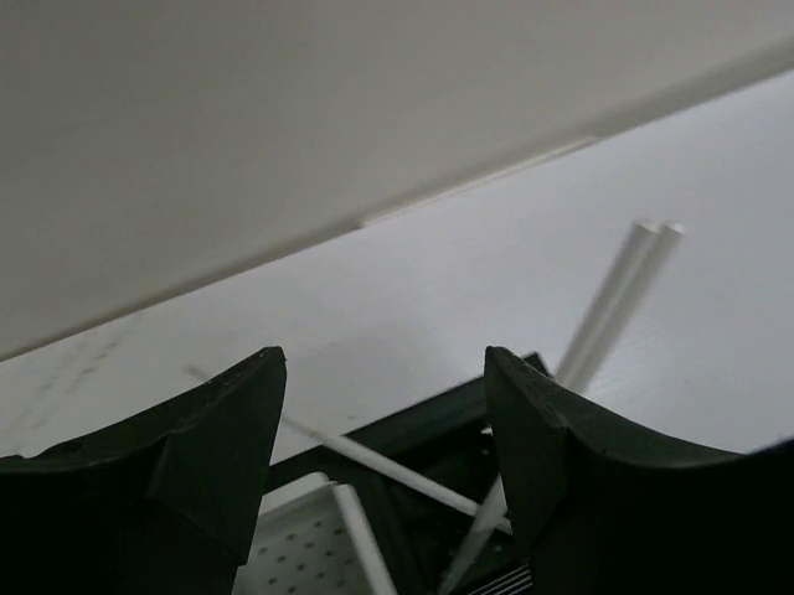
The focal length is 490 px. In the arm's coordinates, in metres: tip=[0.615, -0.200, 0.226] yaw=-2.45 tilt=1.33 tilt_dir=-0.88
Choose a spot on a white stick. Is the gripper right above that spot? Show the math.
White stick: pixel (340, 445)
Where the gripper would land: (388, 407)
Gap right in the image ≈ -0.017 m
Gap up in the image ≈ -0.018 m
Image right, in the arm's axes = (cos(yaw), sin(yaw)) = (cos(-2.45), sin(-2.45)) = (-0.770, -0.638)
Image up, in the arm's axes = (-sin(yaw), cos(yaw)) = (0.638, -0.770)
Move = gap right × image right + gap up × image up = -0.017 × (-0.770, -0.638) + (-0.018) × (0.638, -0.770) = (0.002, 0.025) m
Goal = tip + move = (0.615, -0.200) + (0.002, 0.025) = (0.617, -0.175) m
Length of the move = √(0.002² + 0.025²) = 0.025 m
Lined up (within 0.02 m)? 0.025 ≥ 0.02, so no
